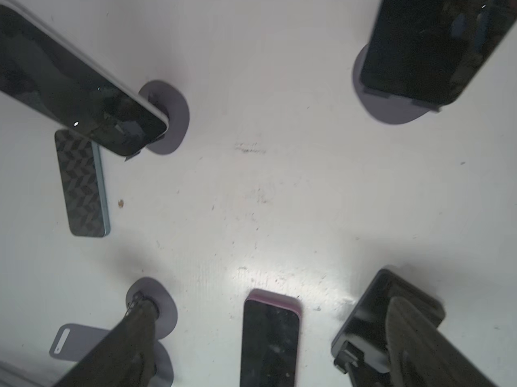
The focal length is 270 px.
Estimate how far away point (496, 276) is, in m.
0.253
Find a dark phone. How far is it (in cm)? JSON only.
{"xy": [271, 317], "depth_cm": 32.0}
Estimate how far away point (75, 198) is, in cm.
38.8
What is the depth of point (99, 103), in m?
0.237
